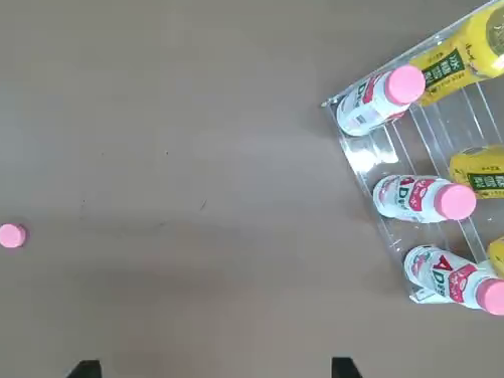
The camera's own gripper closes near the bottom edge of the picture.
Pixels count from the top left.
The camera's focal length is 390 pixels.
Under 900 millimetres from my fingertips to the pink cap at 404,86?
Yes.

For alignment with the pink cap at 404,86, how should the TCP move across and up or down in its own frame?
177 millimetres right and 168 millimetres up.

